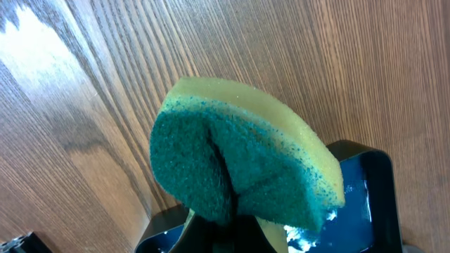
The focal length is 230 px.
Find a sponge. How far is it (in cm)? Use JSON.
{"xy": [232, 161], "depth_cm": 7.3}
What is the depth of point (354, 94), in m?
0.237
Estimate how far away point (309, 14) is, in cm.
20.6
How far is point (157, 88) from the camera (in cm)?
21.3
